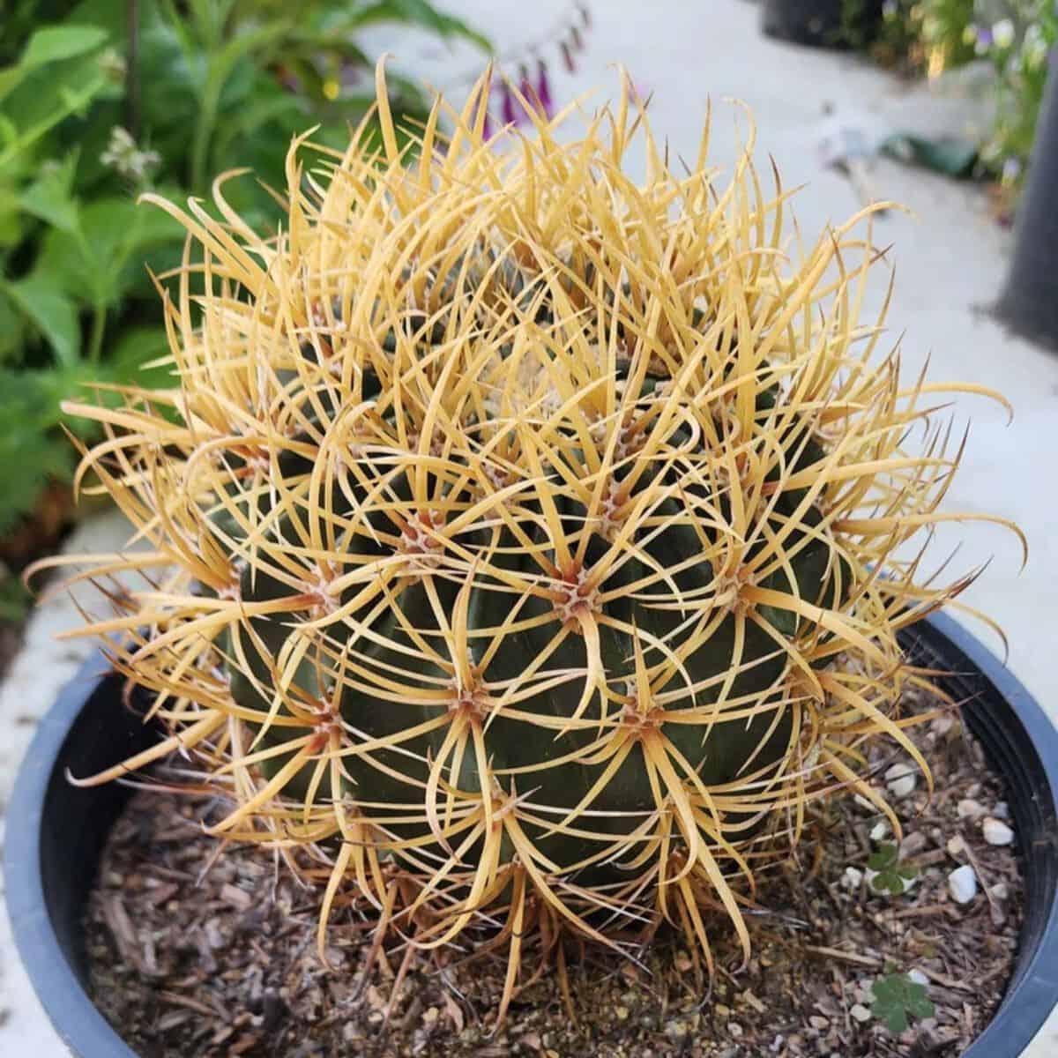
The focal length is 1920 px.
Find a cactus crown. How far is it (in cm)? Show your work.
Location: (520, 530)
Edges: (298, 143), (742, 942)
Span in the image = √((742 − 298)² + (942 − 143)²) = 914 px
Actual span ≈ 24.0 cm
Depth = focal length × actual span ÷ span in the image = 1920 × 24.0 ÷ 914 = 50.4 cm
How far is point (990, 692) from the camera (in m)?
0.604
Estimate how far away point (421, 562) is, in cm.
47.9
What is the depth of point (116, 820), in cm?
63.3
